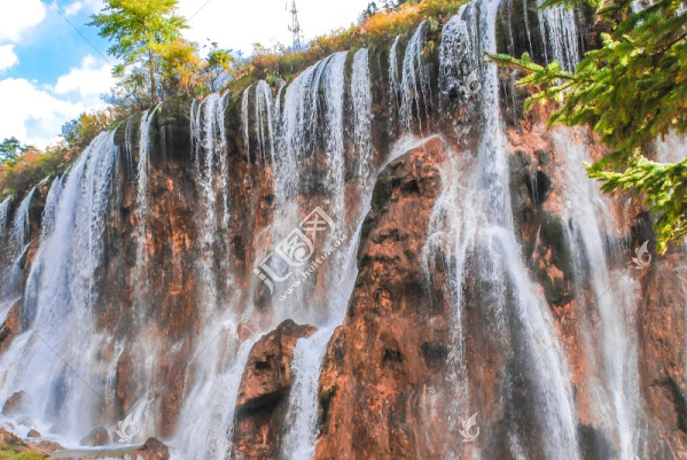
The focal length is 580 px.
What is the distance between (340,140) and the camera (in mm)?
19374

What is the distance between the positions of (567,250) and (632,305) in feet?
6.06

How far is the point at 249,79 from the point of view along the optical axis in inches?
955

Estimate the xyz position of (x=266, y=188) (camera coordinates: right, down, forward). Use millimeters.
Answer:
(-2826, -1496, 20860)

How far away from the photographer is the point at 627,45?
4.24 meters

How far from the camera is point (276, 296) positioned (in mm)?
18763

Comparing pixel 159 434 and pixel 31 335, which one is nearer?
pixel 159 434

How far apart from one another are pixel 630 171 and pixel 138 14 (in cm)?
2800

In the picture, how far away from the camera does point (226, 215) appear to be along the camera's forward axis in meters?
21.3

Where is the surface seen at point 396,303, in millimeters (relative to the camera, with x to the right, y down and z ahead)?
(1264, 1801, 14135)

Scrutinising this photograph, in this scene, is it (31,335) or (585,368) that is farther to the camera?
(31,335)

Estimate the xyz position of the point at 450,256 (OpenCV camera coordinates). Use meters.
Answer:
(2.58, 0.66, 14.33)

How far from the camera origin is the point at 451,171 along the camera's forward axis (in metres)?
16.8

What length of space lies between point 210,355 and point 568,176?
11.8 metres

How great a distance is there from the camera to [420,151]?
16.4 meters

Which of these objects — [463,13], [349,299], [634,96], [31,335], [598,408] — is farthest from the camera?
[31,335]

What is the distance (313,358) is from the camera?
1442 cm

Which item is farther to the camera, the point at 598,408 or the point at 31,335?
the point at 31,335

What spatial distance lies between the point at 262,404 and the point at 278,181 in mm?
8800

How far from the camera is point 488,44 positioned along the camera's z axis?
17656mm

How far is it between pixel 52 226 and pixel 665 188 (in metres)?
25.1

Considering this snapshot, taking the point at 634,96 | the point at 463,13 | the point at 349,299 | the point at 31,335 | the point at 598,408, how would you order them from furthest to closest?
the point at 31,335
the point at 463,13
the point at 349,299
the point at 598,408
the point at 634,96

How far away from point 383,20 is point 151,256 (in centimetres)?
1290
